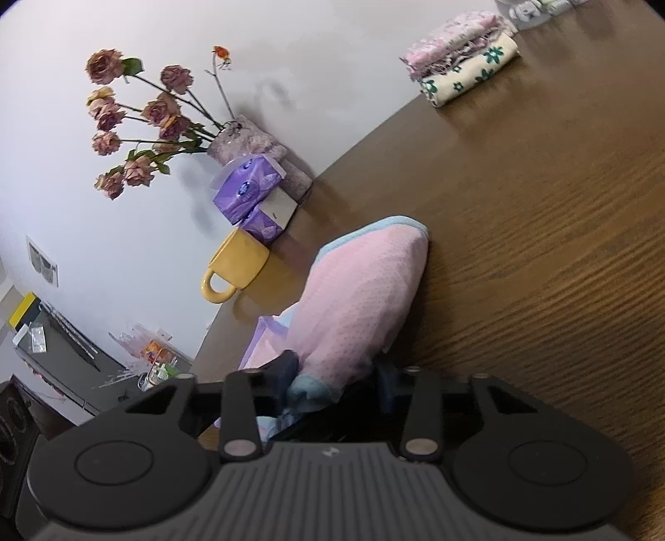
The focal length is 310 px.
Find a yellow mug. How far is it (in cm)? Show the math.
Location: (241, 256)
Endpoints: (209, 301), (254, 238)
Size in pixels = √((254 − 209)² + (301 − 238)²) = 77 px
Real size ≈ 14.2 cm
Distance from the camera = focal length × real size / size in pixels = 310 × 14.2 / 77 = 57.2 cm
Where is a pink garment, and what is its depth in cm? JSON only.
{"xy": [352, 311], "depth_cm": 15.2}
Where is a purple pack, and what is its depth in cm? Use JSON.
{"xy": [245, 181], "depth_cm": 54.6}
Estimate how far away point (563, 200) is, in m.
0.13
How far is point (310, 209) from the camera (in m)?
0.55
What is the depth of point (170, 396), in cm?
7.8
